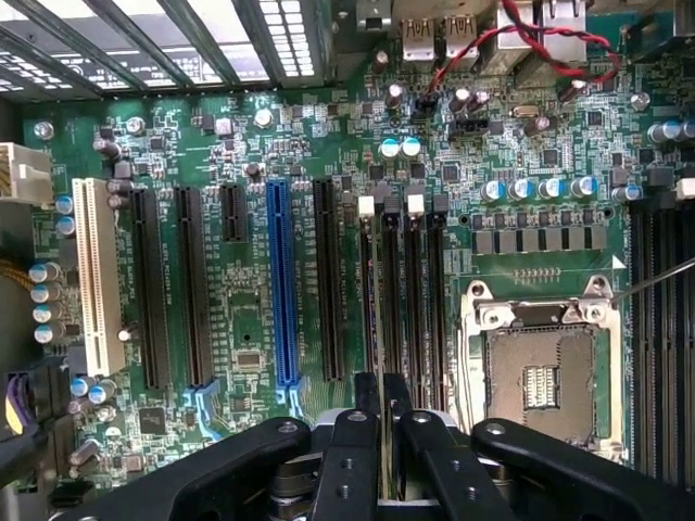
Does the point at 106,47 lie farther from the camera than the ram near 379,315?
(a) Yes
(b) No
b
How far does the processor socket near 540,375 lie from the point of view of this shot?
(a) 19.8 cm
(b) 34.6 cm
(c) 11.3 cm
a
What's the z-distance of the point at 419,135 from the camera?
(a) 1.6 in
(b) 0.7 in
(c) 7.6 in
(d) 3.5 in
c
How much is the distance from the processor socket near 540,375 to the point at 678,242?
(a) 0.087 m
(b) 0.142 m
a
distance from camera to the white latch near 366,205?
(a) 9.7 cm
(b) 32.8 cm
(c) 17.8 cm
c
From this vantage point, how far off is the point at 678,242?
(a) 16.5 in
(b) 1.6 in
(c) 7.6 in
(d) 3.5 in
c
